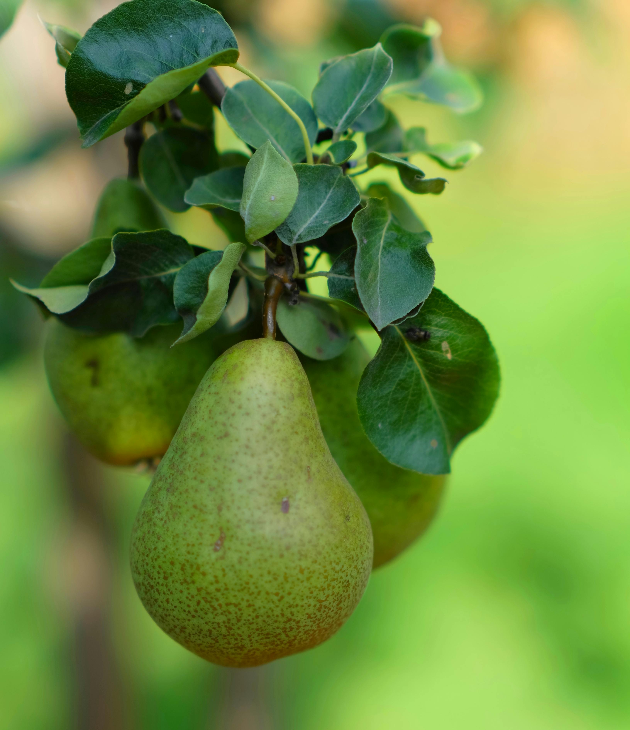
Q1. How wide is the green pear at (x=251, y=518), so I know how far to open the claw? (in inches)
A1. 2.5 in.

Q2. From the camera, how far is the leaf stalk at (x=282, y=104)? (in inches)
A2. 12.2 in.

Q3. I'm trying to figure out if the green pear at (x=251, y=518) or the green leaf at (x=428, y=387) is closer to the camera. Which?
A3. The green pear.

Q4. How wide do my fingers need to spread to hold the green leaf at (x=428, y=387)? (in inches)
A4. 1.6 in.

